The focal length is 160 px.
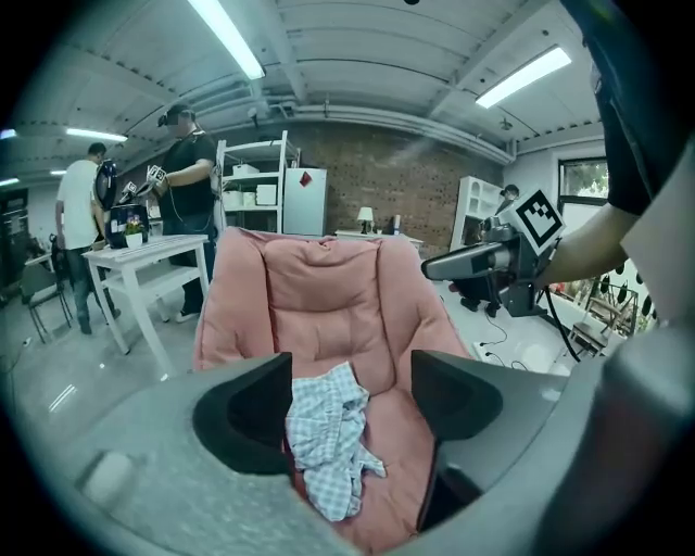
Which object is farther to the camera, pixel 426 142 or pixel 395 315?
pixel 426 142

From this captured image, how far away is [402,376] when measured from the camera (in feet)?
1.430

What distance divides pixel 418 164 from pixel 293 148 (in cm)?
203.6

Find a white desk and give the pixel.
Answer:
[142,255]

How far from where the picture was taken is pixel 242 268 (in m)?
0.364

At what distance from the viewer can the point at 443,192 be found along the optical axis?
2.528 m

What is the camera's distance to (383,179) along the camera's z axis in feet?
8.064

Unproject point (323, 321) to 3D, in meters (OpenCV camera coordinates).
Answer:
(-0.086, 0.151, 0.478)

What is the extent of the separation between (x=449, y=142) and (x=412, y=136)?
0.705m

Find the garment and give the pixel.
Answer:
[325, 434]

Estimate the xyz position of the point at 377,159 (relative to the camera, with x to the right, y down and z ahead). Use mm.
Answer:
(423, -1847, 2351)

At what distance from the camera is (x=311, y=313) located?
0.478 meters

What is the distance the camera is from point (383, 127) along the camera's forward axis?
217.6 centimetres

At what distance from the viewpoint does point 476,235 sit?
2477mm

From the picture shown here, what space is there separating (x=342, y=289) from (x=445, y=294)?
2346 mm

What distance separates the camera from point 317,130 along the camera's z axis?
216.5 centimetres

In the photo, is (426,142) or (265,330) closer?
(265,330)

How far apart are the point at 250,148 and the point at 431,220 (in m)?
3.060

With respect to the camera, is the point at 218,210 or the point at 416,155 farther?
the point at 416,155
